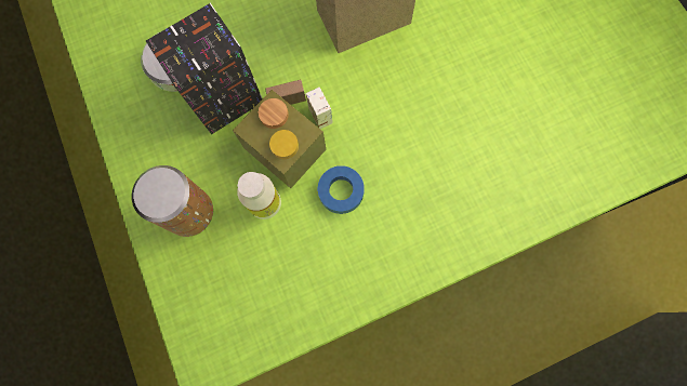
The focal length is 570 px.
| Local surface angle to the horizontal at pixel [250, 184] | 0° |
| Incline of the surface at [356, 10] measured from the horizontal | 90° |
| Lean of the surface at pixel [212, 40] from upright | 90° |
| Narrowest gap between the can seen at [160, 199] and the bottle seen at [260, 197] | 4.6 centimetres |
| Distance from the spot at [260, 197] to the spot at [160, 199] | 11.1 centimetres |
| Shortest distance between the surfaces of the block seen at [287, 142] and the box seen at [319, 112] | 1.5 centimetres |
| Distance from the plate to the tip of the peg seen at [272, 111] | 1.1 centimetres |
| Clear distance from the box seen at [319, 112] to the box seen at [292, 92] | 1.2 centimetres |
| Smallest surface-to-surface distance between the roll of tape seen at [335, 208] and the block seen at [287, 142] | 2.3 centimetres |
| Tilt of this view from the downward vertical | 12° |
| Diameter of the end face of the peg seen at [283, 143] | 3.4 centimetres |
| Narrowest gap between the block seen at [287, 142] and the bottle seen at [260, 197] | 1.5 centimetres |
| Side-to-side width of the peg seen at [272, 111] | 3.6 centimetres |
